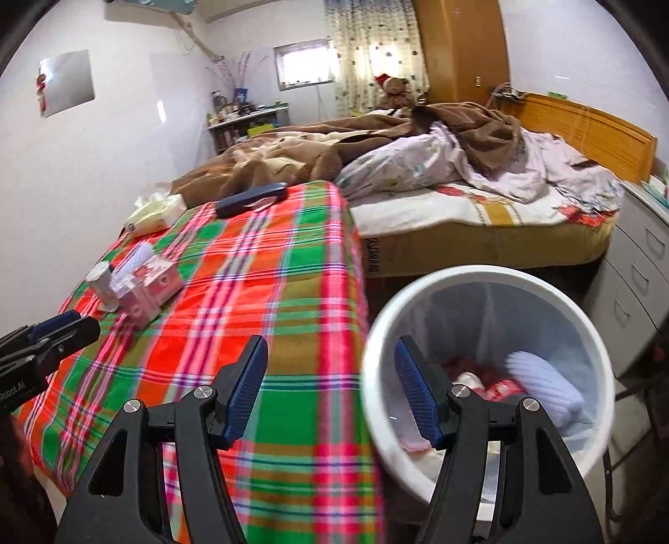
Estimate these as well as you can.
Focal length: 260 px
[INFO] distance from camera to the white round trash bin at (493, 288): 0.236 m
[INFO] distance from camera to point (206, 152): 2.009 m
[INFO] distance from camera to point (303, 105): 2.230 m
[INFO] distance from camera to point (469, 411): 0.062 m
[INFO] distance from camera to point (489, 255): 0.593 m
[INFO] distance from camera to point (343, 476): 0.122 m
